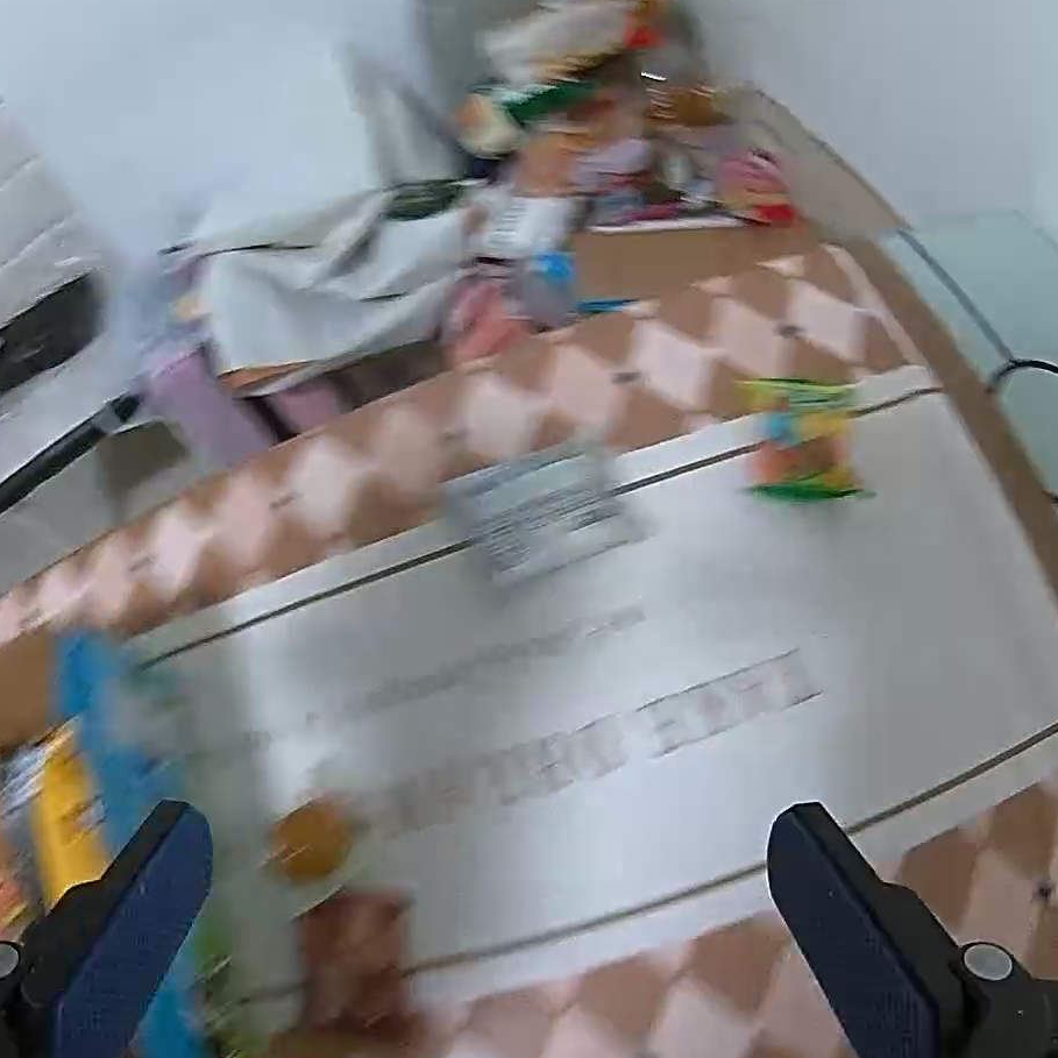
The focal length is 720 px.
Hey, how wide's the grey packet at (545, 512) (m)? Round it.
Around 0.09 m across.
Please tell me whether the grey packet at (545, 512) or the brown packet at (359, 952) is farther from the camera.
It would be the grey packet.
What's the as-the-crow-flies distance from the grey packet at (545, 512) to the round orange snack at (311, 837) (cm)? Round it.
It comes to 22 cm.
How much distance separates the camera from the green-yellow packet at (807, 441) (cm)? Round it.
Looks like 37 cm.
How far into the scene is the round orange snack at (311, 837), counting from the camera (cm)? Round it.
Maybe 36 cm.
